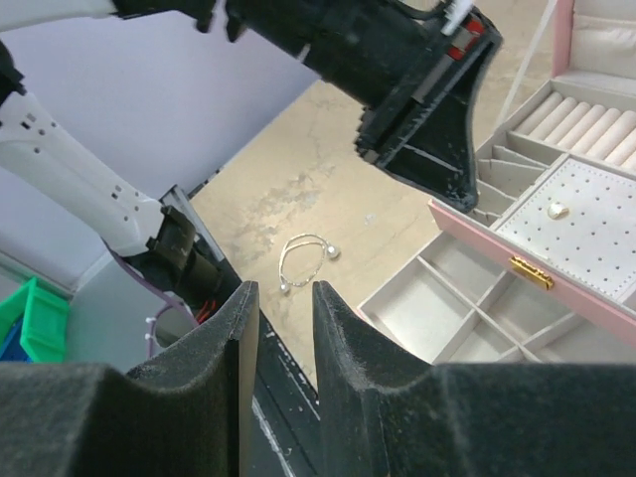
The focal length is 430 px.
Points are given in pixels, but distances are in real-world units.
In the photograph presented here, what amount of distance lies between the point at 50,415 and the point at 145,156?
805 mm

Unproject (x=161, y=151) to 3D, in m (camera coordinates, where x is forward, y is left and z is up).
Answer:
(0.773, 0.287, 0.159)

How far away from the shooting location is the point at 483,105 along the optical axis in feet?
1.84

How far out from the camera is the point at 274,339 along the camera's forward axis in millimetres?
509

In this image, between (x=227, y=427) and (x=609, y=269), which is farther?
(x=609, y=269)

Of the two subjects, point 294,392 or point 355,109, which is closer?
point 294,392

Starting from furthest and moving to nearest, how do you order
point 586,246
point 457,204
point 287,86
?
point 287,86
point 586,246
point 457,204

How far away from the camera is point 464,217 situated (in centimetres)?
38.4

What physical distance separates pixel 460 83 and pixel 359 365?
0.722 feet

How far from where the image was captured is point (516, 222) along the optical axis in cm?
36.8

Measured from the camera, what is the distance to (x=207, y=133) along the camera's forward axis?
0.80 m

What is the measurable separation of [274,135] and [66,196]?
412mm

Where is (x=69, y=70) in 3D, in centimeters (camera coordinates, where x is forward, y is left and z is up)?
(63.5, 38.1, 25.8)

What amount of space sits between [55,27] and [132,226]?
0.37 meters

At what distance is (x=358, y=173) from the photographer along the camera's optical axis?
604 mm

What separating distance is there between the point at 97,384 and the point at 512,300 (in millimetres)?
415

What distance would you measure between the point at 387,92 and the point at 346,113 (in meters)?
0.45

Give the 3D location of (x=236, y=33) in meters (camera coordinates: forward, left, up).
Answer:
(0.262, 0.051, 0.125)

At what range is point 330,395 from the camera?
91 millimetres

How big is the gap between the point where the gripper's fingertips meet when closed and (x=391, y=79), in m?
0.16

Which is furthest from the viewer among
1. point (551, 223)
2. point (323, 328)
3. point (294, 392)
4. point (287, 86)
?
point (287, 86)

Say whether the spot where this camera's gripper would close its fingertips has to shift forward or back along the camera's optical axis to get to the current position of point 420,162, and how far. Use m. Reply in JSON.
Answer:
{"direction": "forward", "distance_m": 0.143}

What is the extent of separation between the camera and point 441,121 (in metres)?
0.27

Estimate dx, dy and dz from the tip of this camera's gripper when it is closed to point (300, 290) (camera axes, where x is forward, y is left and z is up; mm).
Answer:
(388, 11, -47)

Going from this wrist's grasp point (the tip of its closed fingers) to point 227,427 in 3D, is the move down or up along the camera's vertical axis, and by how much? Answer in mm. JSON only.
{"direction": "down", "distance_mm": 17}

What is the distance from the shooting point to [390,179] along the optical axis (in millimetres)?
570

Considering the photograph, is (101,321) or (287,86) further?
(287,86)
